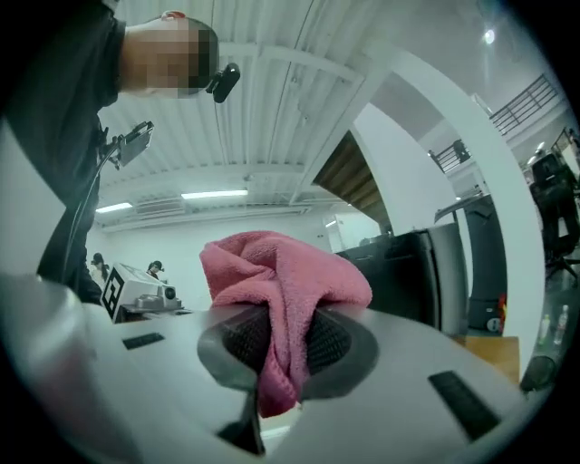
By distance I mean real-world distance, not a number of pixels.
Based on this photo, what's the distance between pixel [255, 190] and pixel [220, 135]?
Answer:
approx. 1.56 metres
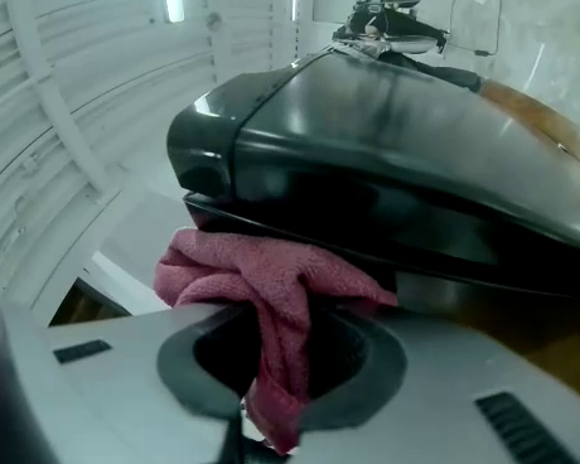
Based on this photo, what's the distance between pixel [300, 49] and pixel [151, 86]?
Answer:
approx. 4.78 metres
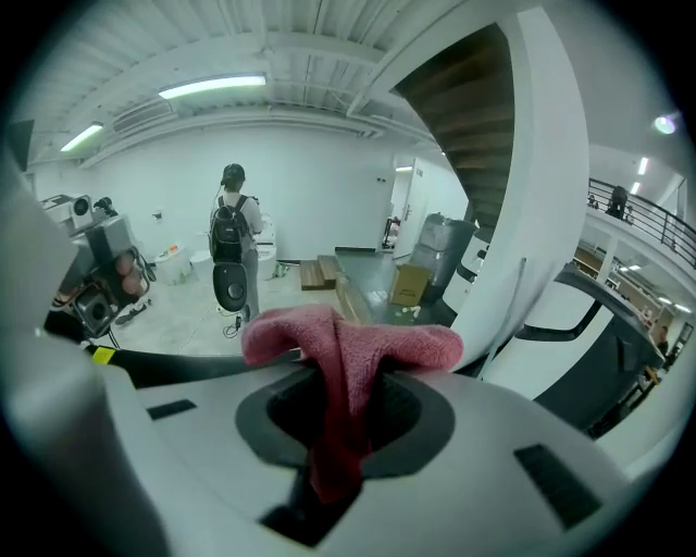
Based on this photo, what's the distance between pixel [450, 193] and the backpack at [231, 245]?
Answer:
approx. 4.06 metres
